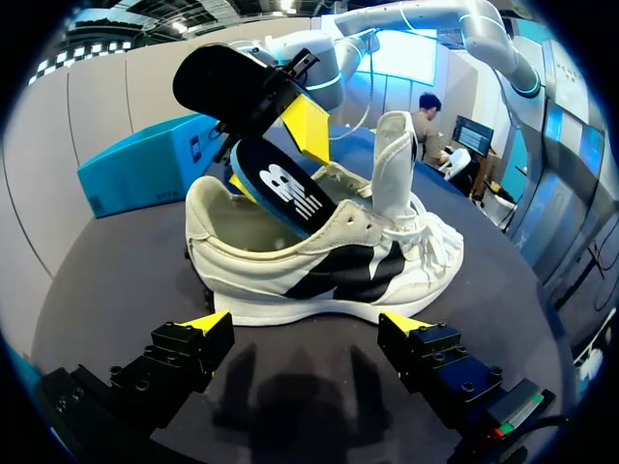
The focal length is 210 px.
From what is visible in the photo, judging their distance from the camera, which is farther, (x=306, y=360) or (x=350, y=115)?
(x=350, y=115)

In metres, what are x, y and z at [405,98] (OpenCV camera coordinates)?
(1.044, -1.476, 1.621)

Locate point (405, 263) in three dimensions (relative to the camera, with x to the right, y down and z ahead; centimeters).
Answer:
(8.2, 2.2, 15.7)

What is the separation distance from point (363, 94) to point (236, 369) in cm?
229.8

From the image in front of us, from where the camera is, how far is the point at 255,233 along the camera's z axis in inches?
6.57

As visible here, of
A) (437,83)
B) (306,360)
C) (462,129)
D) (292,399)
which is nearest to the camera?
(292,399)

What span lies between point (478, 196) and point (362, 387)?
2881mm

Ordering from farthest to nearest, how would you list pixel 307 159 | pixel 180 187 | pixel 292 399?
pixel 307 159, pixel 180 187, pixel 292 399

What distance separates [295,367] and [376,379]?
7.0 centimetres

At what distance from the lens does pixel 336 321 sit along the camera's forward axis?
17.9cm

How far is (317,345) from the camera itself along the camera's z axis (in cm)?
16.0

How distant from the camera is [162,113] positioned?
162.7 cm

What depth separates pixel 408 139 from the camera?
0.309ft

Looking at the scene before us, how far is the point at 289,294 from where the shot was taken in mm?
145

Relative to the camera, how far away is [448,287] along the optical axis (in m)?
0.204

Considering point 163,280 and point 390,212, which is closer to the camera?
point 390,212

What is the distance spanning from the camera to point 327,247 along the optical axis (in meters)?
0.124

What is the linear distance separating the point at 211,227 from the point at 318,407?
156 millimetres

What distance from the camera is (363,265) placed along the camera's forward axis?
0.143 m

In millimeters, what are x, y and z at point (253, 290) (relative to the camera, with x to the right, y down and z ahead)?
(-38, 38, 139)

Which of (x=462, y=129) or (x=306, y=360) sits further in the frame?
(x=462, y=129)

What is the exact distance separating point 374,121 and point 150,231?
2.253 metres

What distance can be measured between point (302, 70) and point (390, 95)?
224.6 cm
